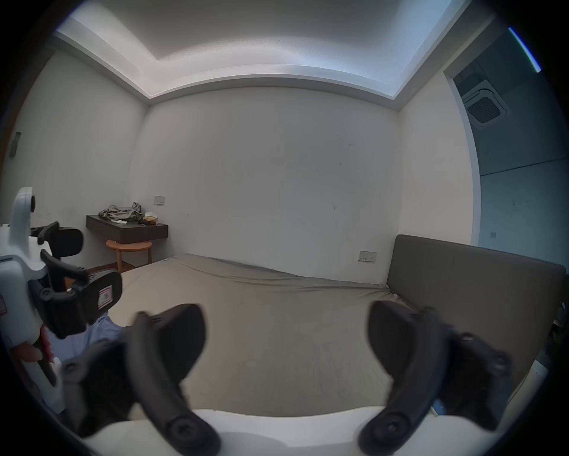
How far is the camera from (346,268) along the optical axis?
142.6 centimetres

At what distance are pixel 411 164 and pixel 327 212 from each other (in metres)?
0.946

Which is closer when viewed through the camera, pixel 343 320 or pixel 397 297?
pixel 343 320

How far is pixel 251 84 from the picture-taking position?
4.459ft

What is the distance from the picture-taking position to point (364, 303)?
100.1cm

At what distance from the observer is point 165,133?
149.0 cm

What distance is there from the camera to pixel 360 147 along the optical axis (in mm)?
1363

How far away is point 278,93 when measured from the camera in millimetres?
1388

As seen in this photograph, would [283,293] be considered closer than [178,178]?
Yes

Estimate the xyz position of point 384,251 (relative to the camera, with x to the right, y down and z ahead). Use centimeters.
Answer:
(94.1, 21.2, 139.2)

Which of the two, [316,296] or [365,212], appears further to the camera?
[365,212]

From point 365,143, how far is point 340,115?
37.5 cm

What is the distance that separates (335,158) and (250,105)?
1019 mm

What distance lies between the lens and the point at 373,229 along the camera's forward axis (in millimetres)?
1392

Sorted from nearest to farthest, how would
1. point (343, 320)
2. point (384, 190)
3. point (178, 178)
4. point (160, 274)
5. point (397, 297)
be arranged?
point (343, 320), point (160, 274), point (397, 297), point (384, 190), point (178, 178)

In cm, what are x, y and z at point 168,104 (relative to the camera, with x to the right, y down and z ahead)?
(-151.3, -161.9, 147.3)

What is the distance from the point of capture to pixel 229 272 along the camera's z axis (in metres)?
1.236

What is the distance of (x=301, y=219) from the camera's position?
4.706 ft

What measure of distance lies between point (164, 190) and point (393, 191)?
2338mm

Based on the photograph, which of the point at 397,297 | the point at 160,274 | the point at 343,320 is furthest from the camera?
the point at 397,297

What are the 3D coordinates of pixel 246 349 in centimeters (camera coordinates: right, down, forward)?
(-13.7, 44.0, 50.3)

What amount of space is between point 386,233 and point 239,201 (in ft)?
4.518

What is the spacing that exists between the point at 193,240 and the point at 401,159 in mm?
2225
